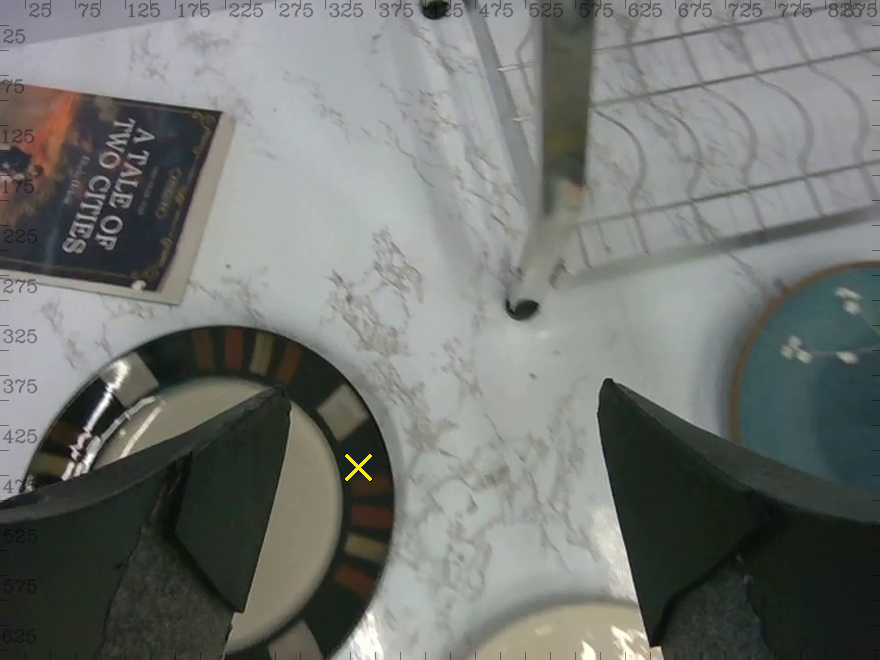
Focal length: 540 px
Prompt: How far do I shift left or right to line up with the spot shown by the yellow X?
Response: About 5.2 centimetres left, I think.

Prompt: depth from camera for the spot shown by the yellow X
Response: 32.4 centimetres from the camera.

